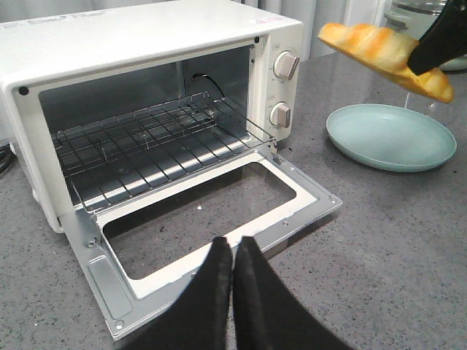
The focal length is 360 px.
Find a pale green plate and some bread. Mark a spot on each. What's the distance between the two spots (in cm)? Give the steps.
Pale green plate: pixel (387, 138), depth ≈ 61.3 cm
Bread: pixel (383, 49), depth ≈ 37.4 cm
Gap across the image ≈ 13.0 cm
Depth gap = 61.3 − 37.4 = 23.9 cm
Distance = √(gap across the image² + depth gap²) = √(13.0² + 23.9²) = 27.2 cm
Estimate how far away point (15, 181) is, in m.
0.511
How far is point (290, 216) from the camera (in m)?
0.416
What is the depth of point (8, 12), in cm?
55.4
